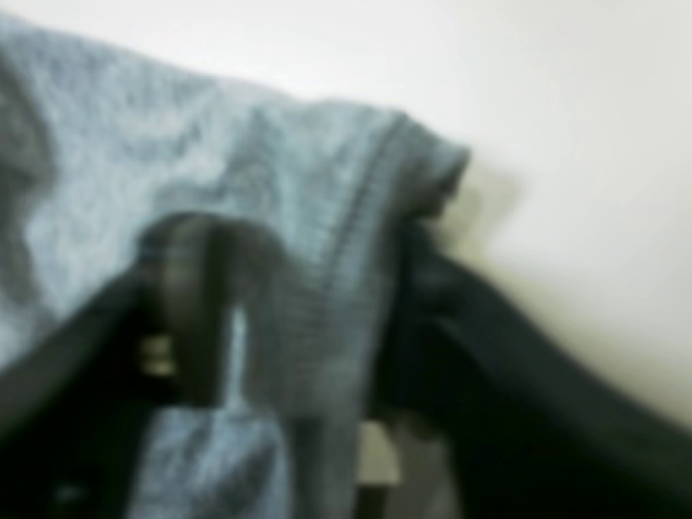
How distant is the surface at (x=438, y=21) from the surface at (x=342, y=61)? In centimetres, please. Leave out the unit.
Answer: 2.3
Tell me the distance from the viewpoint to the surface at (x=610, y=291). In centimetres, please. Leave out the unit.
Answer: 10.3
How far into the scene is the surface at (x=438, y=21), counting from the camera? In centimetres, please. Leave out the unit.
Answer: 11.1
Compute the depth of the surface at (x=206, y=182) in camera coordinates. In centimetres, please. Leave out the unit.
Answer: 10.9
Depth of the surface at (x=157, y=156) from the viewer? In centimetres, please. Leave out the unit.
Answer: 11.3
Estimate the distance between the camera and the surface at (x=342, y=61). In centimetres, please. Leave out the unit.
Answer: 11.6
Estimate how far from the lens the surface at (x=376, y=44) is. In centimetres, please. Leave out the unit.
Answer: 11.4
